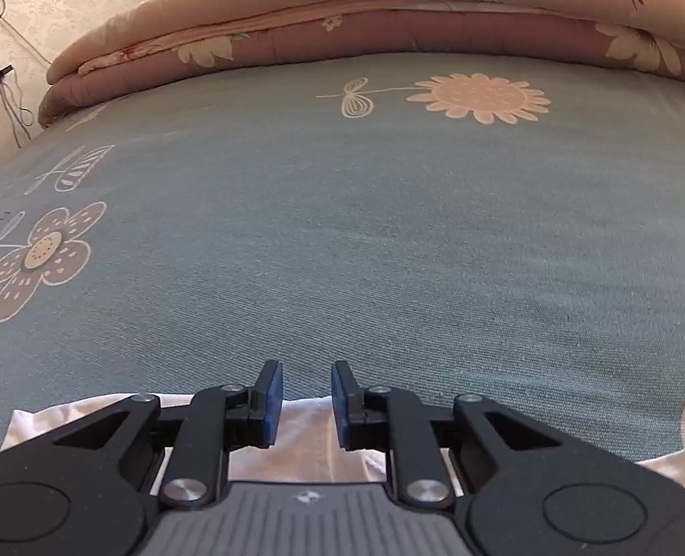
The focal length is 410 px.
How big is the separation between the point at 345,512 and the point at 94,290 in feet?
0.920

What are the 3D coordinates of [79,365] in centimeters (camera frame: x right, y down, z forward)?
(-16.1, 5.5, 21.2)

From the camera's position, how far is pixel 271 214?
284mm

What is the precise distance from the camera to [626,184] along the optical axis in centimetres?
24.3

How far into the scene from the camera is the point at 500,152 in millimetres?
295

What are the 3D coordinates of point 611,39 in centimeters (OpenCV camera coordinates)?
(37.6, -32.0, 39.8)

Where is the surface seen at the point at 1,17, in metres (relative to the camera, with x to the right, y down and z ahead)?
(-1.319, -1.050, 0.944)

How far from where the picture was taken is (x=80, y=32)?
1326mm

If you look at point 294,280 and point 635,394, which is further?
point 294,280

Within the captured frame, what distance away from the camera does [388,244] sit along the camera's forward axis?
24.1 cm

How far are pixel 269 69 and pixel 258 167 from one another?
360 mm

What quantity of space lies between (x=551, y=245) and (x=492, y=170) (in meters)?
0.086

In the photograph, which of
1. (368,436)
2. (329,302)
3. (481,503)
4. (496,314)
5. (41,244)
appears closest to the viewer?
(481,503)

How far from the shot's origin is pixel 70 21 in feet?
4.109

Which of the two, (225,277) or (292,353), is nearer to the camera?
(292,353)

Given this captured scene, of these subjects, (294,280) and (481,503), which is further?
(294,280)

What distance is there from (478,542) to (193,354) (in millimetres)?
187

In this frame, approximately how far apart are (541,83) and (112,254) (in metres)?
0.470

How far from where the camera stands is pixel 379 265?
0.754 feet

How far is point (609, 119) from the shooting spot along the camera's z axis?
31.5cm

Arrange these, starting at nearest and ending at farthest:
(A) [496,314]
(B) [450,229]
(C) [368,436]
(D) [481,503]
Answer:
1. (D) [481,503]
2. (C) [368,436]
3. (A) [496,314]
4. (B) [450,229]

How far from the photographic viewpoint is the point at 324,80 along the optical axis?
0.494 meters

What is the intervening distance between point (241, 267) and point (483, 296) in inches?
5.63
